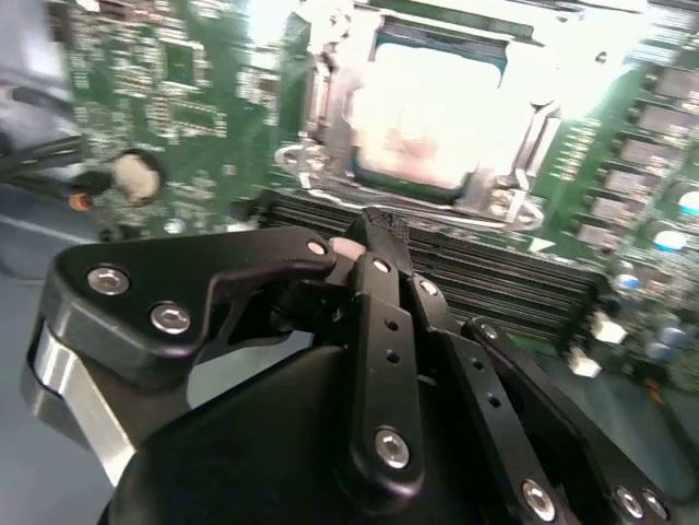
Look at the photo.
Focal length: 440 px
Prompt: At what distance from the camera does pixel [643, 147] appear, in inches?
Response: 5.3 in

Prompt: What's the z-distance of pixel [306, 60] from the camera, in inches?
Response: 5.9 in

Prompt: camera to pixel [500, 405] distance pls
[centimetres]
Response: 8.3 cm

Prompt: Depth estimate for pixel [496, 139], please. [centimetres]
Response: 14.3 cm

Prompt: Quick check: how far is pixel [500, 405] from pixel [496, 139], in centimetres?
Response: 9.3 cm

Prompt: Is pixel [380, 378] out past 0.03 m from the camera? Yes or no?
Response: Yes

